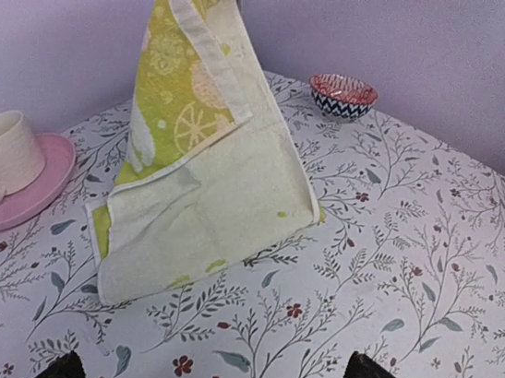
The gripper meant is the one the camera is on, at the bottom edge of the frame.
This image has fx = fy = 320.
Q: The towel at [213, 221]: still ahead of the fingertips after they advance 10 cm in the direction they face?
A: Yep
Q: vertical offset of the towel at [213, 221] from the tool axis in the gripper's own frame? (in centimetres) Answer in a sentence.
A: It's 5.3 cm down in the gripper's frame.
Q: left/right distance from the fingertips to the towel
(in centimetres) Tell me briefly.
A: Maybe 0.2 cm left.
